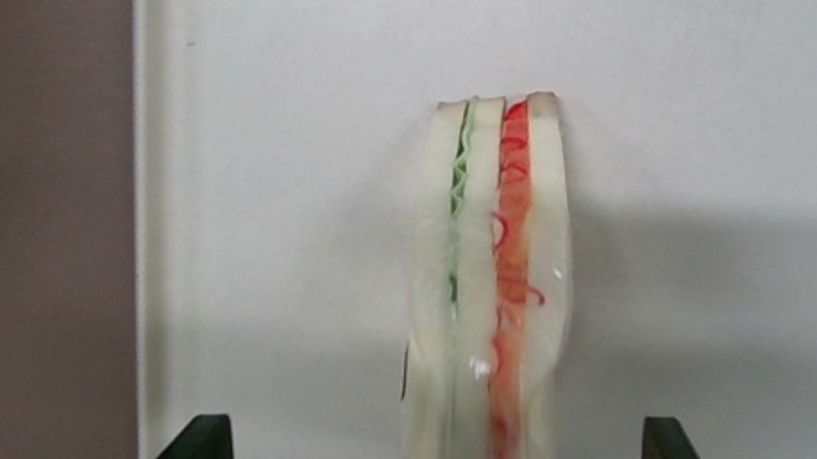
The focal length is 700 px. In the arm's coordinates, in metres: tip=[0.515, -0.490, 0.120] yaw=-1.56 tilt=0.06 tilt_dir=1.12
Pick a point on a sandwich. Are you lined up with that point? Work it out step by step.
Sandwich: at (490, 302)
Spot straight below the gripper: (458, 369)
Offset right in the picture ≈ 0.009 m
Offset up in the picture ≈ 0.017 m
Picture right, in the arm's axes = (cos(yaw), sin(yaw)) = (cos(-1.56), sin(-1.56)) = (0.011, -1.000)
Picture up, in the arm's axes = (-sin(yaw), cos(yaw)) = (1.000, 0.011)
Move = offset right × picture right + offset up × picture up = 0.009 × (0.011, -1.000) + 0.017 × (1.000, 0.011) = (0.017, -0.009) m
Goal = tip + move = (0.515, -0.490) + (0.017, -0.009) = (0.532, -0.499) m
Length of the move = √(0.017² + (-0.009)²) = 0.019 m
Lined up (within 0.02 m)? 0.019 < 0.02, so yes
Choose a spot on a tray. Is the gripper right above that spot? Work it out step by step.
Tray: at (812, 213)
Spot straight below the gripper: (458, 369)
Offset right in the picture ≈ 0.128 m
Offset up in the picture ≈ 0.032 m
Picture right, in the arm's axes = (cos(yaw), sin(yaw)) = (cos(-1.56), sin(-1.56)) = (0.011, -1.000)
Picture up, in the arm's axes = (-sin(yaw), cos(yaw)) = (1.000, 0.011)
Move = offset right × picture right + offset up × picture up = 0.128 × (0.011, -1.000) + 0.032 × (1.000, 0.011) = (0.033, -0.128) m
Goal = tip + move = (0.515, -0.490) + (0.033, -0.128) = (0.548, -0.618) m
Length of the move = √(0.033² + (-0.128)²) = 0.132 m
Lined up (within 0.02 m)? 0.132 ≥ 0.02, so no
